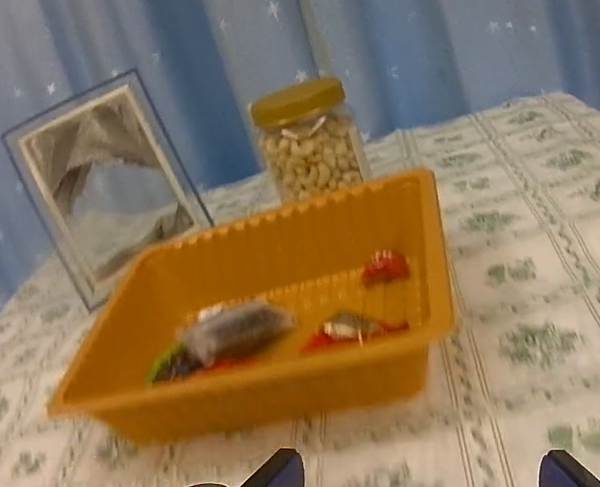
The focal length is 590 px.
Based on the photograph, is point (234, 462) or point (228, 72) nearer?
point (234, 462)

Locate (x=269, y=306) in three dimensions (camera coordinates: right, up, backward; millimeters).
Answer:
(-23, -48, -453)

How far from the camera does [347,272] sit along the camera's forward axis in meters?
0.490

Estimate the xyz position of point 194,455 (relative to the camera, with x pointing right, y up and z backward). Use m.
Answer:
(-0.072, -0.134, -0.367)

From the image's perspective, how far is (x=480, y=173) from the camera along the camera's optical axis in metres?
0.594

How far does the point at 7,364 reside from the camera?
0.600 meters

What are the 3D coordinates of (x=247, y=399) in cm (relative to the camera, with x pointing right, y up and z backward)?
(-3.2, -9.0, -34.1)

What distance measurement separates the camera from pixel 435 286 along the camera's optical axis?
32.0 cm

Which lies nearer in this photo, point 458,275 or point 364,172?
point 458,275

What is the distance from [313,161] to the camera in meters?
0.566

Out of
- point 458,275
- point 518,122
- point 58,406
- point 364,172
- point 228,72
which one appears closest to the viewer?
point 58,406

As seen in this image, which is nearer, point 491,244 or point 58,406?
point 58,406

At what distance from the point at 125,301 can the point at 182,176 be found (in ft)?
0.768

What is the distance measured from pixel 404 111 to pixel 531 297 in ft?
1.817

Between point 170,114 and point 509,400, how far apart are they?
0.737 metres

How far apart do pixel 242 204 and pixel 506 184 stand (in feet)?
1.162

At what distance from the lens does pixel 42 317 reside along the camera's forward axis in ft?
2.233

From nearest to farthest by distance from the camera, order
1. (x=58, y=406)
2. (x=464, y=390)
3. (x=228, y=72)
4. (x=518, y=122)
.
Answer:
1. (x=464, y=390)
2. (x=58, y=406)
3. (x=518, y=122)
4. (x=228, y=72)

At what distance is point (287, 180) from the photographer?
1.920 ft

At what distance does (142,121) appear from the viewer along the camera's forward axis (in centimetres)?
65.5

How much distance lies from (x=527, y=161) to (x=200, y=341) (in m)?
0.377

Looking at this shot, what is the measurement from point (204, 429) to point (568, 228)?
1.004 ft

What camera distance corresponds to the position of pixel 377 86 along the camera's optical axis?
2.815 feet
